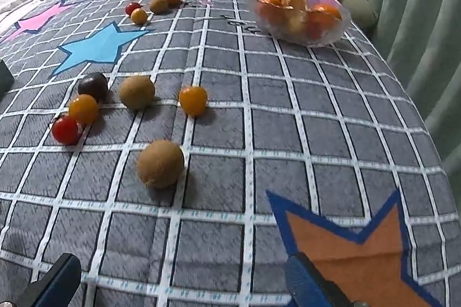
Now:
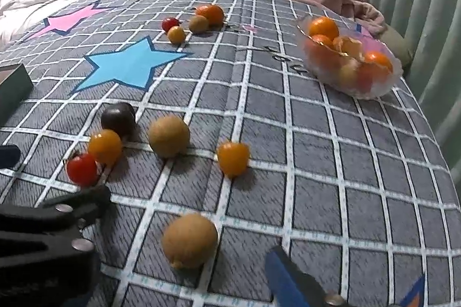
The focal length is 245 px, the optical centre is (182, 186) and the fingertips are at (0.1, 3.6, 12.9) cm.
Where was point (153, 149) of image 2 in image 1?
[125, 105]
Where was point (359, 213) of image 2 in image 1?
[318, 134]
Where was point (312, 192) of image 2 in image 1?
[269, 120]
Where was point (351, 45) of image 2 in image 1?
[296, 1]
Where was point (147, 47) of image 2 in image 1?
[113, 30]
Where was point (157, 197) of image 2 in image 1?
[131, 140]
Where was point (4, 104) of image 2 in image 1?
out of view
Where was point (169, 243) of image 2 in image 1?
[142, 164]
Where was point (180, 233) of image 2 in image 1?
[150, 155]
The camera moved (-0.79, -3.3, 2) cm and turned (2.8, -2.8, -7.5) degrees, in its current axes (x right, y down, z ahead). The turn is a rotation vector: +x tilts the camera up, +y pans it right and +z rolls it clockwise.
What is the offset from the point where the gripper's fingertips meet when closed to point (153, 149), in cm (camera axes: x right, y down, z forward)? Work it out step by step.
In image 1: (125, 105)
Lens distortion: too large to triangulate
Estimated depth ~ 15.2 cm
Right of the camera = (x - centre x) * depth / focal length = (153 - 182) * 15.2 / 245 = -1.8 cm
Down from the camera = (y - centre y) * depth / focal length = (149 - 186) * 15.2 / 245 = -2.3 cm
Offset = (right, down, depth) - fingertips = (-1.8, -2.3, 15.2) - (0.1, 3.6, 12.9) = (-1.9, -5.9, 2.3) cm
Between the fingers? no
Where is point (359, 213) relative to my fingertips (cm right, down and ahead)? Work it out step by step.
In image 1: (318, 134)
Lens distortion: too large to triangulate
Estimated depth ~ 12.7 cm
Right of the camera ~ 11.4 cm
Down from the camera ~ 1.8 cm
Offset = (right, down, depth) - fingertips = (11.4, 1.8, 12.7) - (0.1, 3.6, 12.9) = (11.3, -1.8, -0.2) cm
Between the fingers? no
